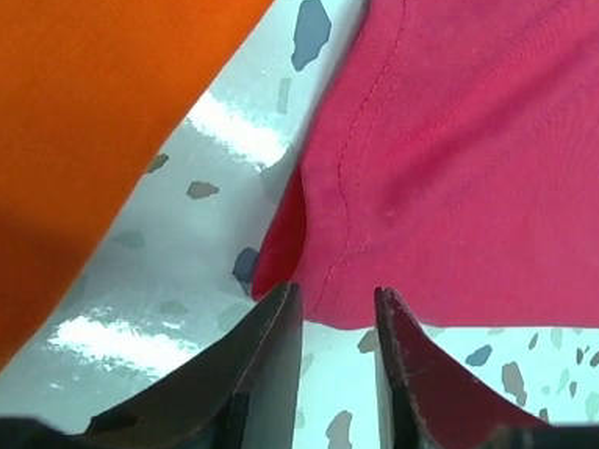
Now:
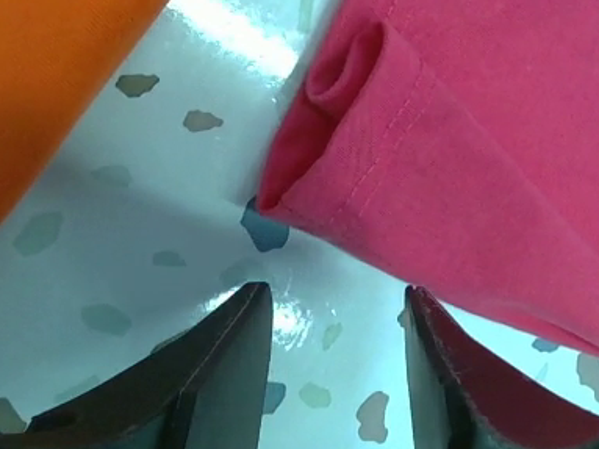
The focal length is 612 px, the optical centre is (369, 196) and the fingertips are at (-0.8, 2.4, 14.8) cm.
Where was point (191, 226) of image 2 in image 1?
[192, 278]
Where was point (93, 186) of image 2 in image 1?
[112, 250]
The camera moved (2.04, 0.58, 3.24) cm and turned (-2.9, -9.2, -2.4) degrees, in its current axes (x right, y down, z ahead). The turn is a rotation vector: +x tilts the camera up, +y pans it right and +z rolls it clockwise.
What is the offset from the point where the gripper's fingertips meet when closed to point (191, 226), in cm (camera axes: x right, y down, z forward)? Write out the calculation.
Same point in image 1: (192, 278)
Lens distortion: small
With the camera's turn undone = (192, 278) rotated by (2.9, 9.2, 2.4) degrees = (293, 239)
Shift in x = 293 - 191 = 102 px
Pixels from centre = 293 - 369 = -76 px
Depth = (focal length · move right - pixels from centre · move ahead) / shift = (612 · 2.04 - (-76) · 3.24) / 102 = (1248.48 - (-246.24)) / 102 = 1494.72 / 102 = 14.7 cm
Right of the camera = (x - centre x) · depth / focal length = (191 - 369) · 14.7 / 612 = -4.3 cm
Down from the camera = (y - centre y) · depth / focal length = (226 - 196) · 14.7 / 612 = 0.7 cm
From the fingertips = (right, down, depth) - fingertips = (-4.3, 0.7, 14.7) - (-0.8, 2.4, 14.8) = (-3.5, -1.7, -0.1) cm
Is that point where the fingertips would close? maybe
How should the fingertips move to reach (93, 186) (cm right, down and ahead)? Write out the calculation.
Same point in image 1: (112, 250)
Lens distortion: small
With the camera's turn undone = (112, 250) rotated by (2.9, 9.2, 2.4) degrees = (220, 209)
Shift in x = 220 - 93 = 127 px
Pixels from centre = 220 - 369 = -149 px
Depth = (focal length · move right - pixels from centre · move ahead) / shift = (612 · 2.04 - (-149) · 3.24) / 127 = (1248.48 - (-482.76)) / 127 = 1731.24 / 127 = 13.6 cm
Right of the camera = (x - centre x) · depth / focal length = (93 - 369) · 13.6 / 612 = -6.1 cm
Down from the camera = (y - centre y) · depth / focal length = (186 - 196) · 13.6 / 612 = -0.2 cm
From the fingertips = (right, down, depth) - fingertips = (-6.1, -0.2, 13.6) - (-0.8, 2.4, 14.8) = (-5.3, -2.6, -1.2) cm
Is that point where the fingertips would close? no
